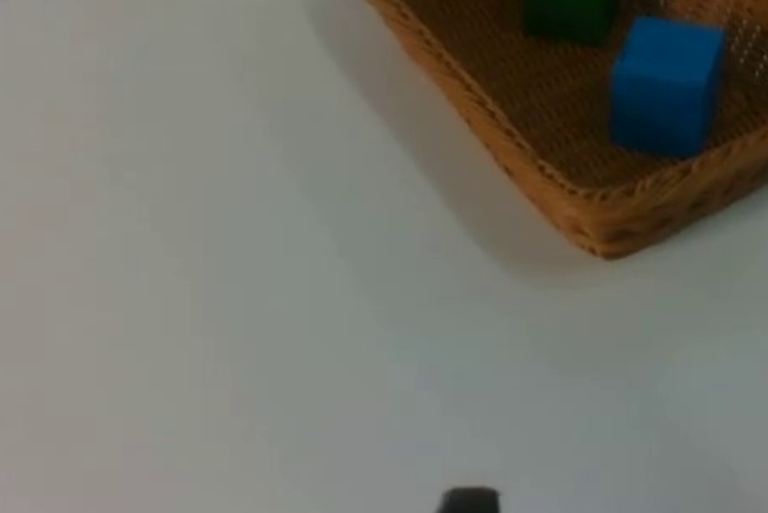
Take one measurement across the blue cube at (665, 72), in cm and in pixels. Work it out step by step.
Actual span ≈ 7.0 cm
Opposite edges: (655, 152), (673, 21)
Apparent span = √((673 - 655)² + (152 - 21)²) = 132 px
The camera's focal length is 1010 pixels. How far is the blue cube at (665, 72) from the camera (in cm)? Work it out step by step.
Distance = focal length × actual span / apparent span = 1010 × 7.0 / 132 = 53.6 cm
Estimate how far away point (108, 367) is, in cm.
48.1
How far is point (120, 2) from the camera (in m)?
0.671
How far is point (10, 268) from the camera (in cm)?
52.2
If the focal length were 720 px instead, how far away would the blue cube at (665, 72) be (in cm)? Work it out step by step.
Distance = focal length × actual span / apparent span = 720 × 7.0 / 132 = 38.2 cm
